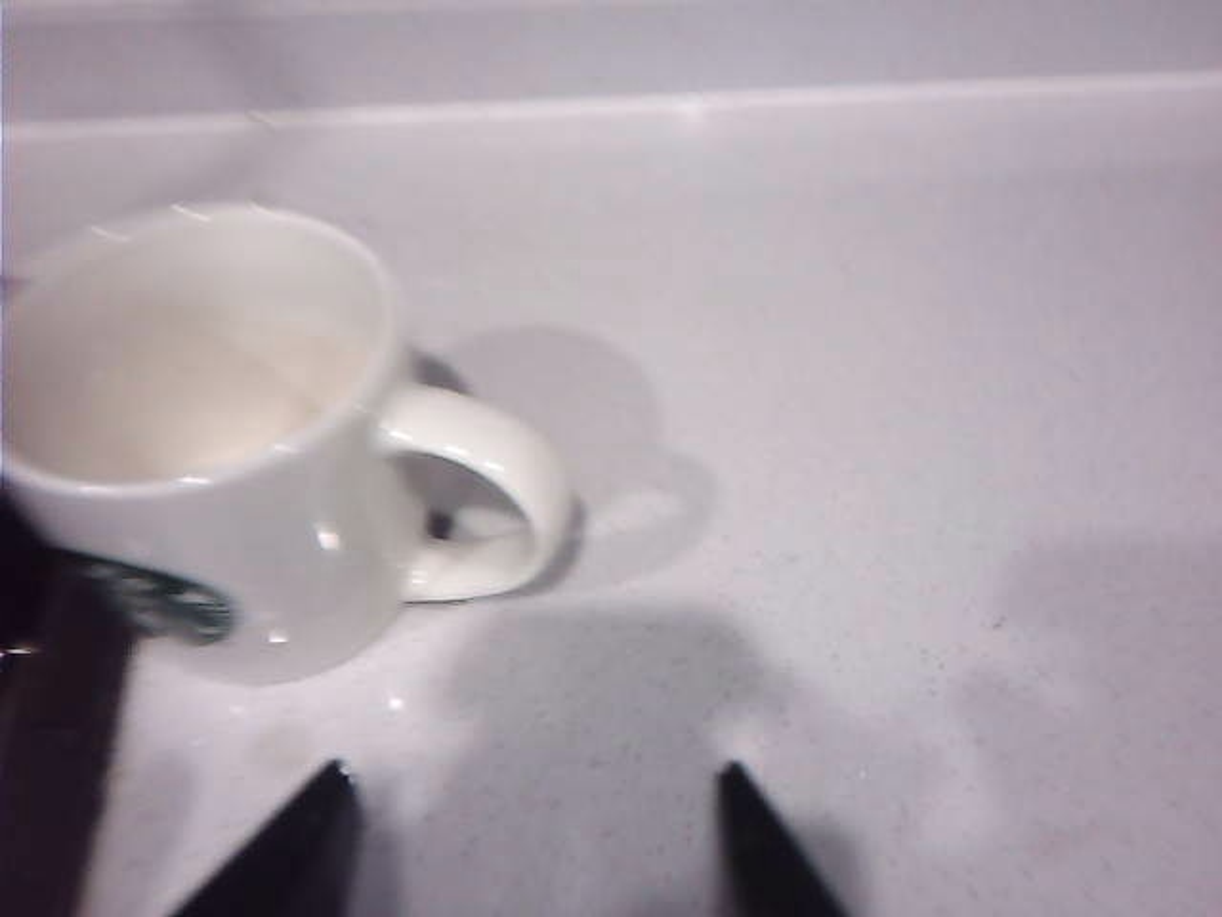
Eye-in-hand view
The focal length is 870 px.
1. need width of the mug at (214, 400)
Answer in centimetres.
To fit around the mug at (214, 400), the fingers should spread 11.1 centimetres.
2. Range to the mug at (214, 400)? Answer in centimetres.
The mug at (214, 400) lies at roughly 21.9 centimetres from the camera.
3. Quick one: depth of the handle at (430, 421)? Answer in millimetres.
The z-distance from the camera to the handle at (430, 421) is 185 millimetres.
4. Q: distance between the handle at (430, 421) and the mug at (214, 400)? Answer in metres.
The distance of the handle at (430, 421) from the mug at (214, 400) is about 0.071 metres.
